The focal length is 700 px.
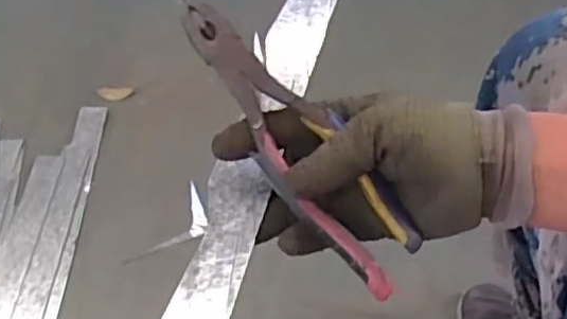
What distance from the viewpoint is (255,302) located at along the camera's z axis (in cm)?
95.4

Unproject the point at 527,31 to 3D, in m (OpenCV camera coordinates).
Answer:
(0.204, -0.106, 0.587)

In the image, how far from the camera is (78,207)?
109.6cm

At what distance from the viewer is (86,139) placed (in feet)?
3.84

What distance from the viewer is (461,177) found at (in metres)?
0.40

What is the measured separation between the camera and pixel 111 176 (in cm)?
115.2

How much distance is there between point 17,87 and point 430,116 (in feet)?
3.14

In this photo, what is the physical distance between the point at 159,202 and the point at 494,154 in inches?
32.82

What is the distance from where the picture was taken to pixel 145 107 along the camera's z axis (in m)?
1.23

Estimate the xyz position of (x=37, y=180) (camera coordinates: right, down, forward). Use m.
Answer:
(-0.382, 0.035, 1.120)

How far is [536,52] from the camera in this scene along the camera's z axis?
571 mm

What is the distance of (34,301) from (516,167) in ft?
2.63

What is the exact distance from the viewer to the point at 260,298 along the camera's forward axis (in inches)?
37.60

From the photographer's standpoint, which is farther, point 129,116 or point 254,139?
point 129,116

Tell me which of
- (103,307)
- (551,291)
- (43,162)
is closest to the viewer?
(551,291)

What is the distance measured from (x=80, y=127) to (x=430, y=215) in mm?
877

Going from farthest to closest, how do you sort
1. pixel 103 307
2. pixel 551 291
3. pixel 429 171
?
pixel 103 307
pixel 551 291
pixel 429 171

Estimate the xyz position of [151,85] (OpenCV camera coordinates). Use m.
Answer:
(-0.225, -0.124, 1.232)

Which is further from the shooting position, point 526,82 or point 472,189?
point 526,82

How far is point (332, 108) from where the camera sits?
0.44 metres

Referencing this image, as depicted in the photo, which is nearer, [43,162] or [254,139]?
[254,139]

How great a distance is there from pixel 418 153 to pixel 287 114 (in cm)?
8.7

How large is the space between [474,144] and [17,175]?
89.4 cm
